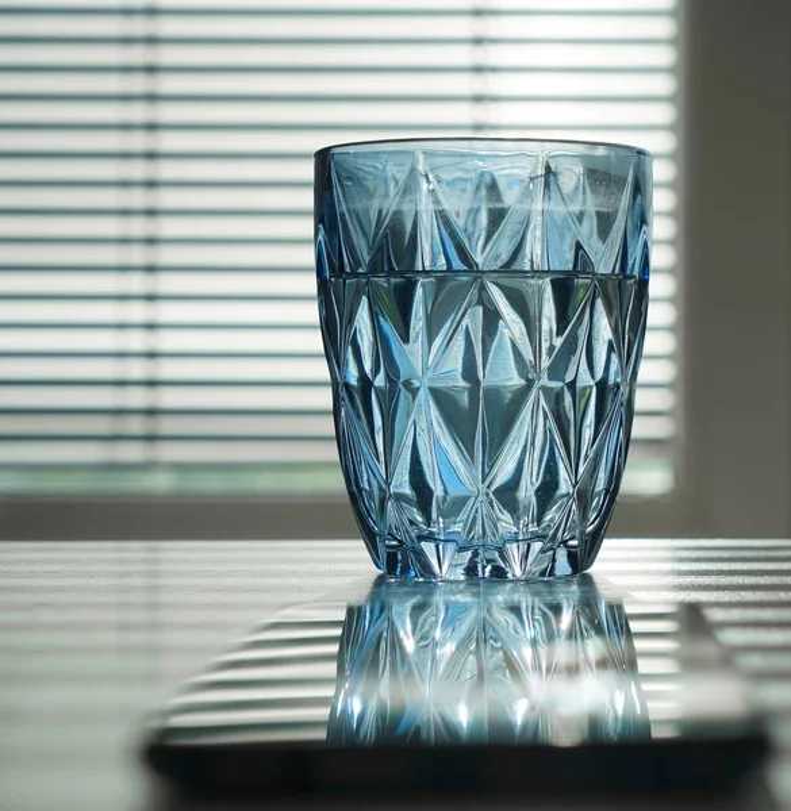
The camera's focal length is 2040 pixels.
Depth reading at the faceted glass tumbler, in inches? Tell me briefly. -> Approximately 20 inches.
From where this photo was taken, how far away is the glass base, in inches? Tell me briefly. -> Maybe 20 inches.
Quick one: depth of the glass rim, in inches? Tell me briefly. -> 20 inches or so.
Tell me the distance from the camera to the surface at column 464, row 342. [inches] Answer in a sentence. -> The depth is 20 inches.
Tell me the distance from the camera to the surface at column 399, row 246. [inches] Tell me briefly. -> 20 inches from the camera.
